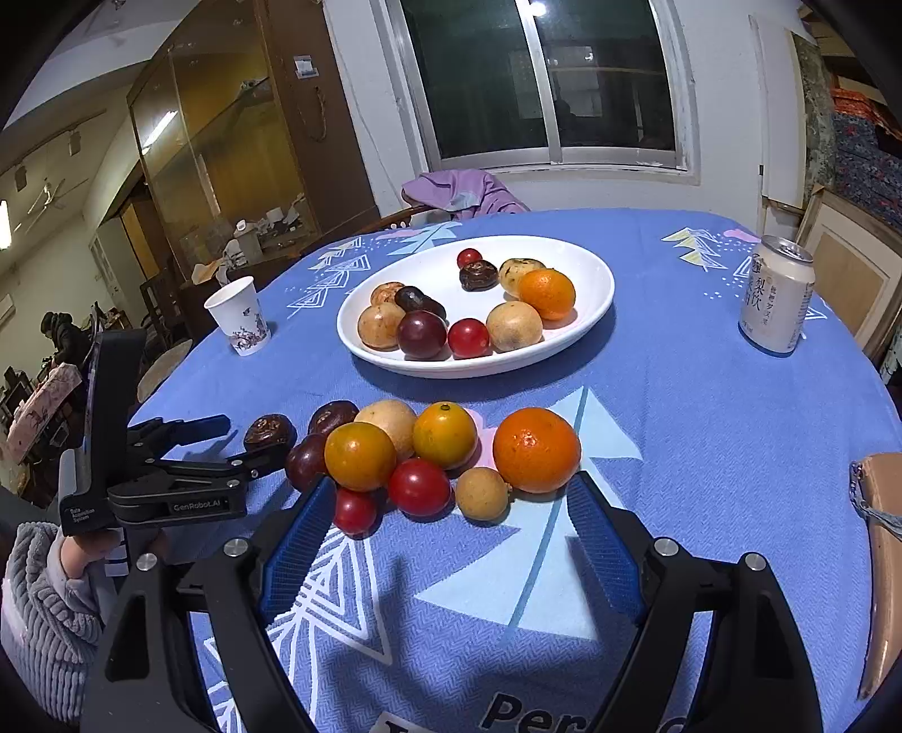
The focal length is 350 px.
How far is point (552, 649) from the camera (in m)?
0.114
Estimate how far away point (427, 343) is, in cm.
25.3
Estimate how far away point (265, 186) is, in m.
1.115
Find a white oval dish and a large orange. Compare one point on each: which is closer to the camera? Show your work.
White oval dish: pixel (433, 270), depth: about 39.8 cm
Large orange: pixel (536, 451), depth: about 15.9 cm
Compare the depths: 15.9 < 39.8
Answer: large orange
